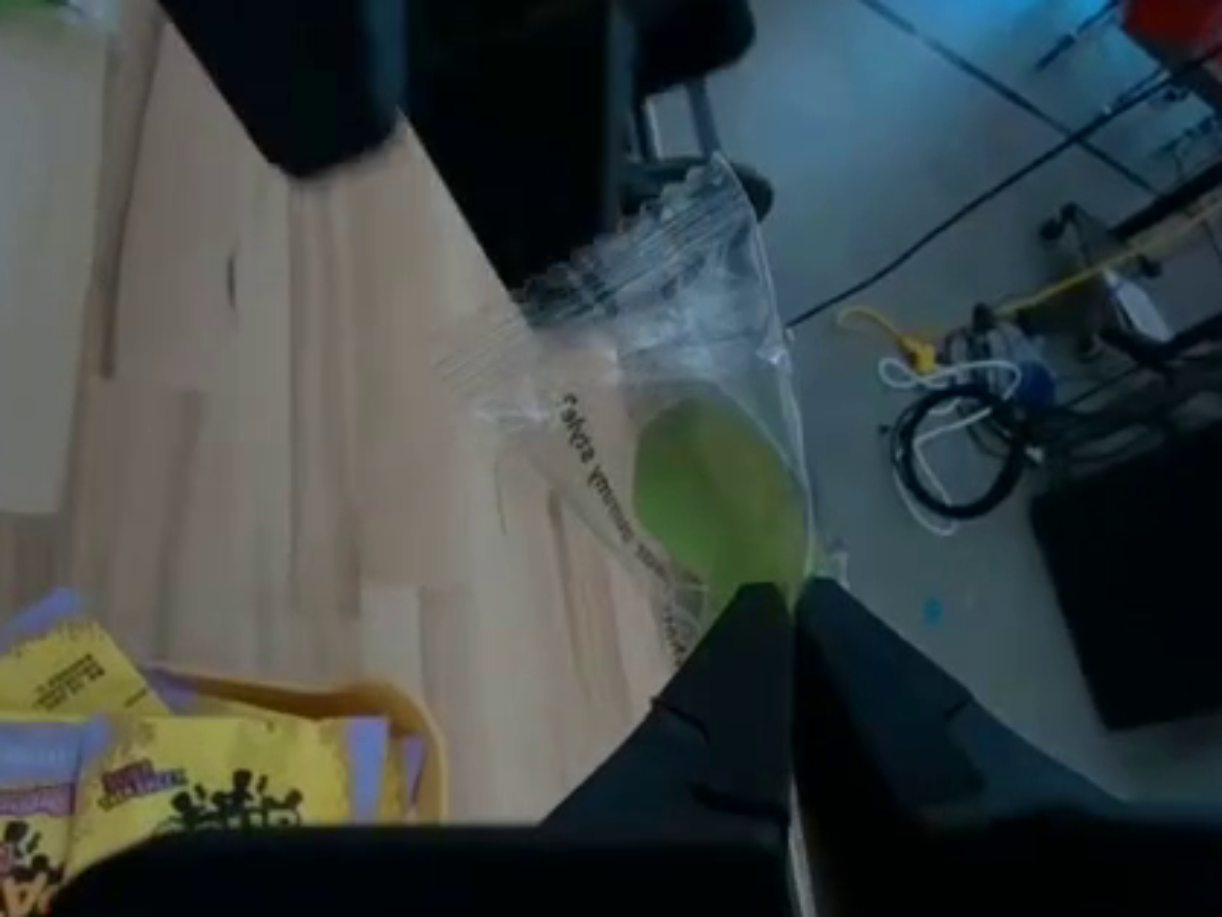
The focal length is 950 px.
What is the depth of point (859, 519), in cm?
196.5
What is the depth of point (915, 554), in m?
2.035
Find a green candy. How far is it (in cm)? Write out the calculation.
Location: (714, 493)
Edge pixels: (642, 522), (793, 480)
Size in pixels = √((793 - 642)² + (522 - 480)²) = 157 px
True size ≈ 2.0 cm
Distance = focal length × true size / size in pixels = 950 × 2.0 / 157 = 12.1 cm
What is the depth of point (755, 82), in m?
2.467
